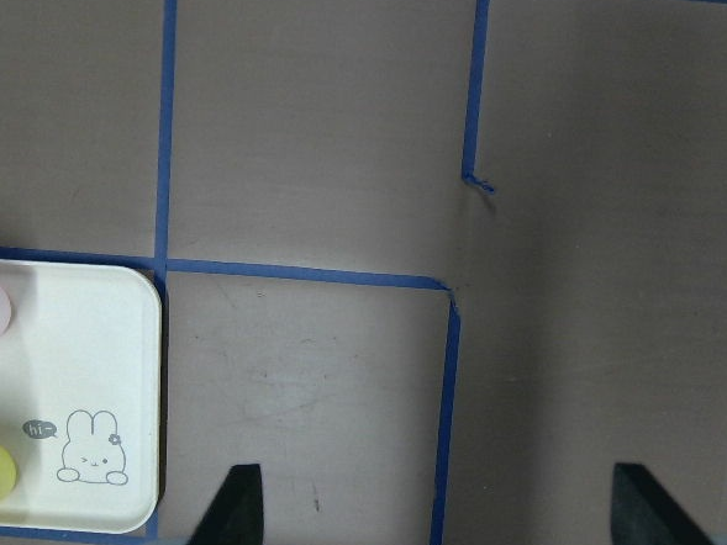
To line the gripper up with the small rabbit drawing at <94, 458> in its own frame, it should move 26.9 centimeters left and 13.5 centimeters down.
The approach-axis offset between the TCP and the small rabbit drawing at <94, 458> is 30.2 centimeters.
